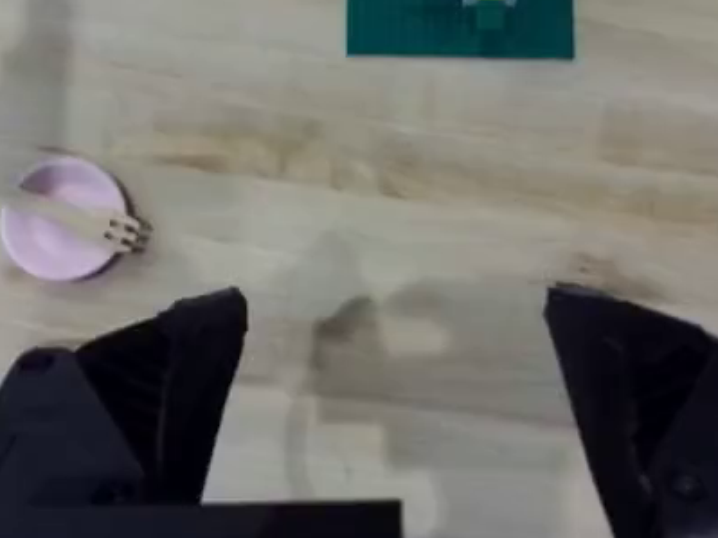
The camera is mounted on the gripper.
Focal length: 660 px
The distance from the camera to pixel 27,294 comes out to 0.44 meters.
A straight line from pixel 27,294 to pixel 254,416 would be 0.17 meters long.
Seen from the camera, pixel 269,382 lies at a depth of 0.44 meters.
